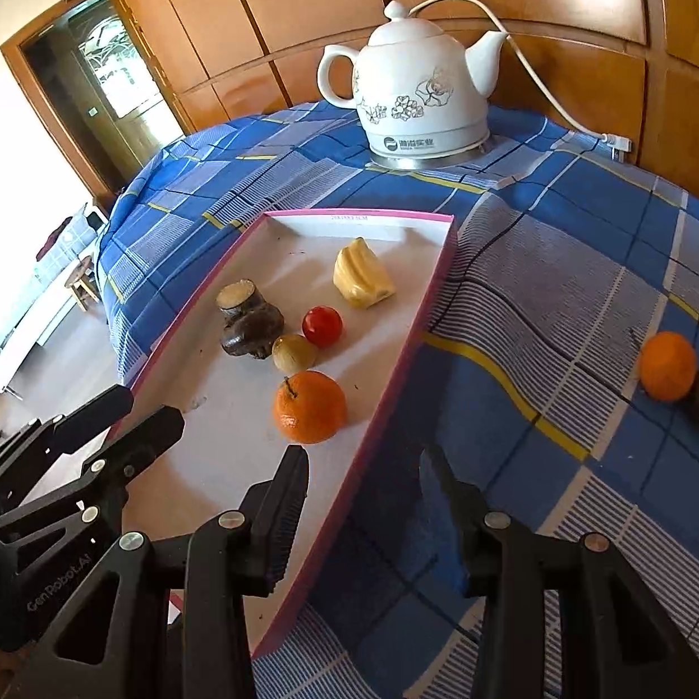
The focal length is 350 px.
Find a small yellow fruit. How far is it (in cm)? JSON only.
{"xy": [294, 353], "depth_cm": 20.7}
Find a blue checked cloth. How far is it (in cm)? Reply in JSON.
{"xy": [581, 254], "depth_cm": 21.9}
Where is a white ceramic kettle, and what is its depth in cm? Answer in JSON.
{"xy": [422, 90], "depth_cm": 25.5}
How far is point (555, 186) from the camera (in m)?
0.262
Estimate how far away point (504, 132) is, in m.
0.351
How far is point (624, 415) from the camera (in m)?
0.158
